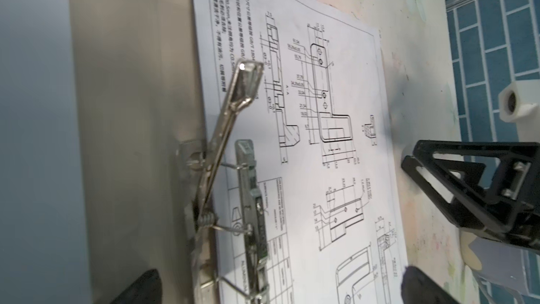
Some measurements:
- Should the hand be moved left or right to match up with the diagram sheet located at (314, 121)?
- right
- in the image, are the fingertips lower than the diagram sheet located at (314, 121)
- yes
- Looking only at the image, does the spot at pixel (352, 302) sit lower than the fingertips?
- yes
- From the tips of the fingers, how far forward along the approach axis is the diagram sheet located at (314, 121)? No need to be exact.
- 11 centimeters
